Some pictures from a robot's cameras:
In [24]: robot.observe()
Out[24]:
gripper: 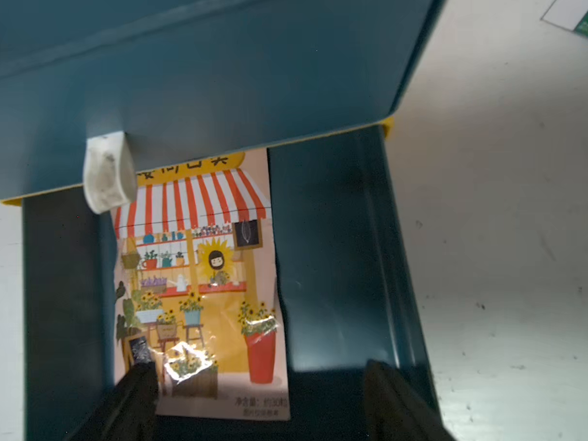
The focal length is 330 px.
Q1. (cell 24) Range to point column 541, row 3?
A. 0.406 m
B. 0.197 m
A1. B.

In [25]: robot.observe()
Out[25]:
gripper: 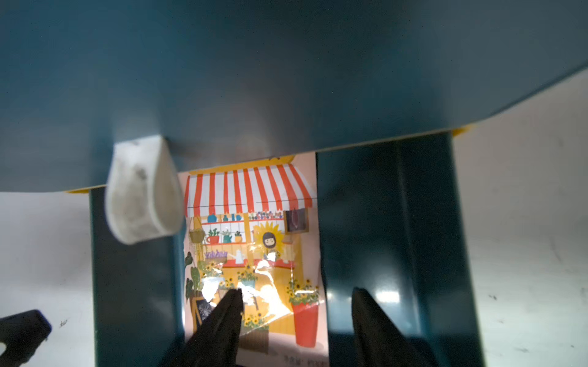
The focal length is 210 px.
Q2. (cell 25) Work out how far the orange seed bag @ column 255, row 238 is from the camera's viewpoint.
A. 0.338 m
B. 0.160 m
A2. B.

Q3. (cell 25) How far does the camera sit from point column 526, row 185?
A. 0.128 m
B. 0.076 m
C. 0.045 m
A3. A.

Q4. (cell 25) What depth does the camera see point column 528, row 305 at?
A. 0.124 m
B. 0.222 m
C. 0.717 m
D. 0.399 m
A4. A.

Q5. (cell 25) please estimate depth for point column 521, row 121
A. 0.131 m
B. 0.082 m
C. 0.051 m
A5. A.

